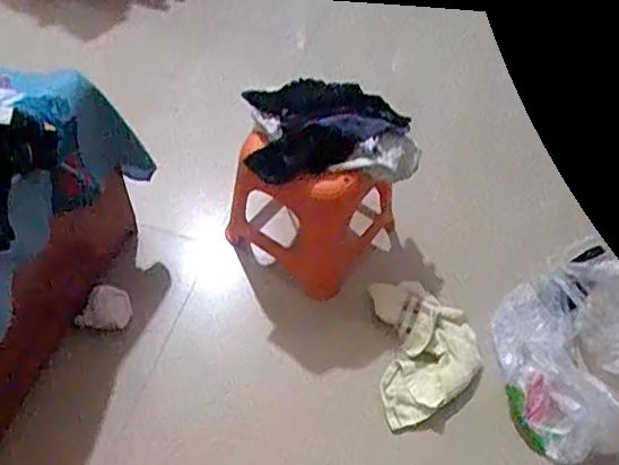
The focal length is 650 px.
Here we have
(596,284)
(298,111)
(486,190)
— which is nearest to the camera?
(298,111)

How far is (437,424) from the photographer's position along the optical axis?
1.291m

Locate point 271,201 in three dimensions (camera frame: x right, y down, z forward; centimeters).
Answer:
(-8.4, -6.9, 143.2)

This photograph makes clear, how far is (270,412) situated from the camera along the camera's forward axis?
1367 millimetres

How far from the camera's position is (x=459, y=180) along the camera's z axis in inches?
61.75

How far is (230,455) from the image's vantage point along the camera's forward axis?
1.347 metres

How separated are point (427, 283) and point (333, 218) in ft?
1.034

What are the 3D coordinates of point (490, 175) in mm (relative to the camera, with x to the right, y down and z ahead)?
(438, -138, 1558)

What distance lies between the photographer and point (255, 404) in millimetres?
1375

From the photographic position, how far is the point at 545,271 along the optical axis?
145.2 cm

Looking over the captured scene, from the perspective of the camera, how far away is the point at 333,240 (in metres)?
1.433

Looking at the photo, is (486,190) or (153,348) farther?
(486,190)

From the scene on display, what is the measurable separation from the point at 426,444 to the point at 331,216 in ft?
1.629

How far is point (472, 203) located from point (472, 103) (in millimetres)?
239

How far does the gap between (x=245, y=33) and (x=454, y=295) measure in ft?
2.540

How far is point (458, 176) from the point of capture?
1568 millimetres

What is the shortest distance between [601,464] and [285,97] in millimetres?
918

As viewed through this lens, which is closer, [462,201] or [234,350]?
[234,350]

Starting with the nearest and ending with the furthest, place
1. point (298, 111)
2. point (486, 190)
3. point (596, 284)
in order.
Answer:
point (298, 111) < point (596, 284) < point (486, 190)

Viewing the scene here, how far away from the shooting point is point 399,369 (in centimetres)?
134.6

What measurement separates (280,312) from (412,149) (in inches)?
18.21

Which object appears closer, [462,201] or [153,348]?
[153,348]

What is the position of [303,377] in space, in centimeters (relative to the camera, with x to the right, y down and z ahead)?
(-1.3, 31.1, 138.1)
